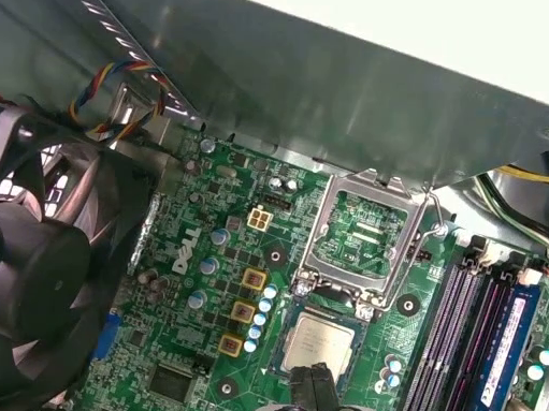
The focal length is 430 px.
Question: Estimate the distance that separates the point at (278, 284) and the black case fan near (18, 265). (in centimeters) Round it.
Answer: 13 centimeters

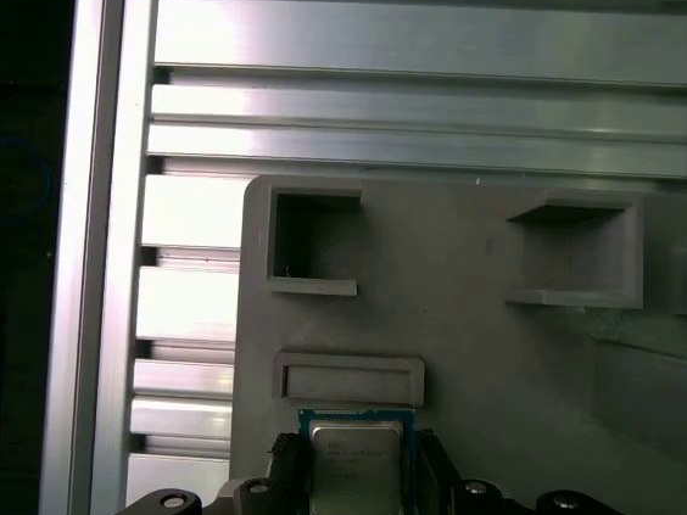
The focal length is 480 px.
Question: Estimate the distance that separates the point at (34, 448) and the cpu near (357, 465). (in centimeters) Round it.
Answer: 118 centimeters

